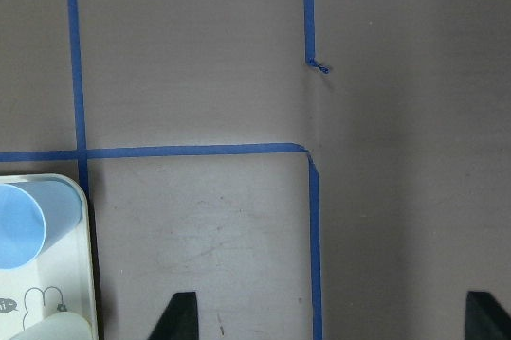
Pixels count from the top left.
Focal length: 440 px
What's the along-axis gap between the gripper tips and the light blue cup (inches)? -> 10.6 in.
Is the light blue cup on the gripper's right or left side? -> Left.
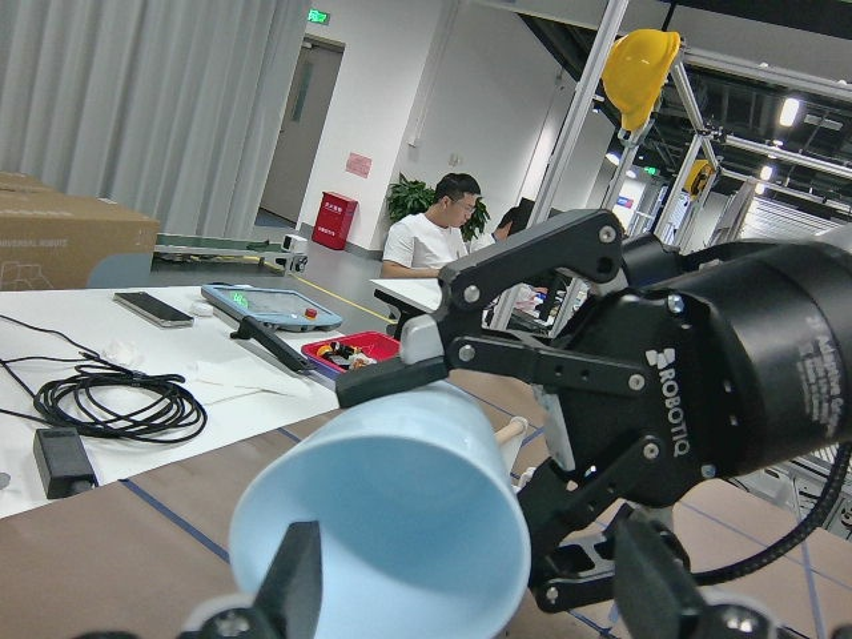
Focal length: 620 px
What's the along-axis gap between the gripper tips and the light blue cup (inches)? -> 3.0 in.
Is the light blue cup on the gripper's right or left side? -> Left.
